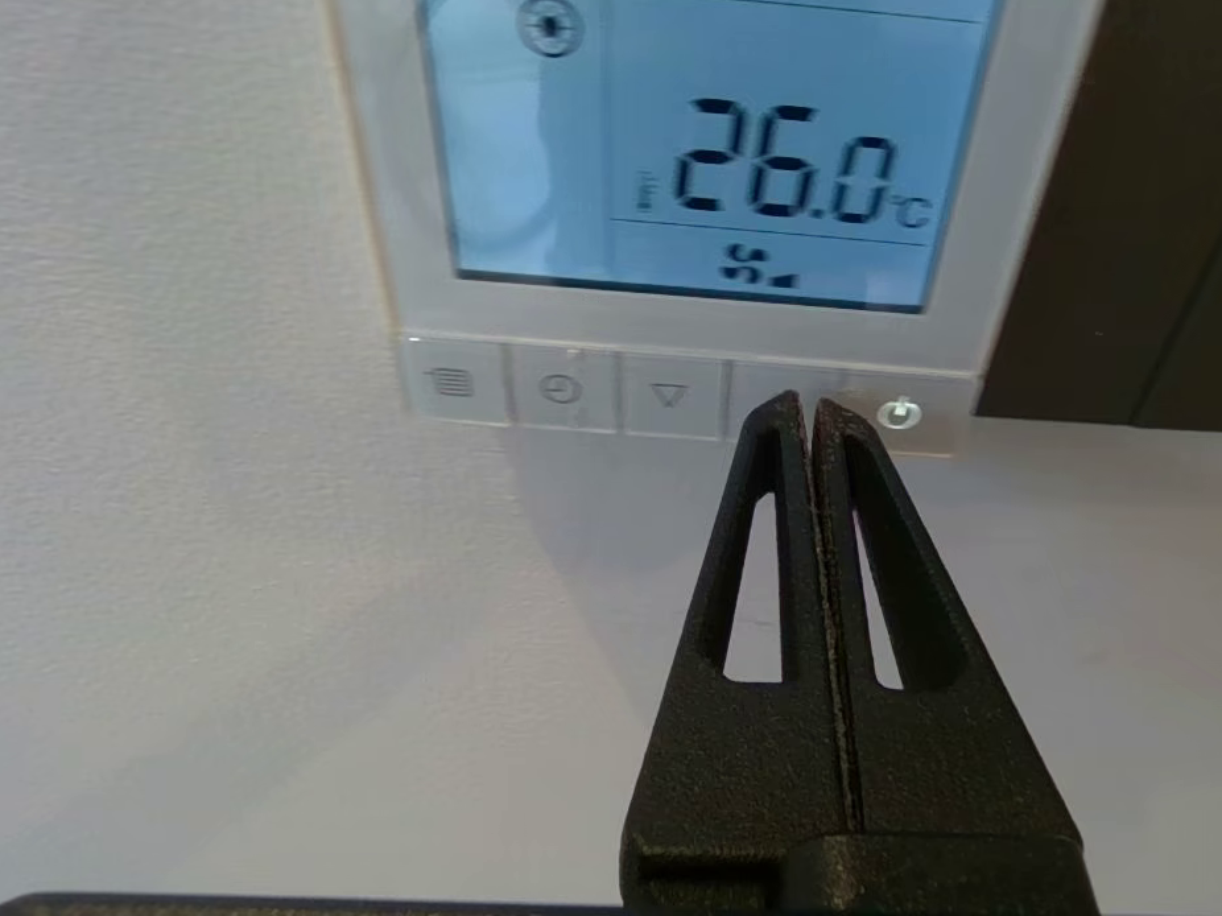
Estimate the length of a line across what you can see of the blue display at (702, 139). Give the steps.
Physical size ≈ 6.3 cm
Endpoints: (441, 139), (964, 139)
Apparent size = 964 - 441 = 523 px
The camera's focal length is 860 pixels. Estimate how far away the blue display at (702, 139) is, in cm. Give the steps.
Depth = focal length × physical size / apparent size = 860 × 6.3 / 523 = 10.4 cm
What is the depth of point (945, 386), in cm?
12.6
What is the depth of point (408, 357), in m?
0.123
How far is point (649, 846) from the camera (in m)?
0.069
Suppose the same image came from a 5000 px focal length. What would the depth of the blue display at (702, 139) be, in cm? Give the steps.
Depth = focal length × physical size / apparent size = 5000 × 6.3 / 523 = 60.2 cm
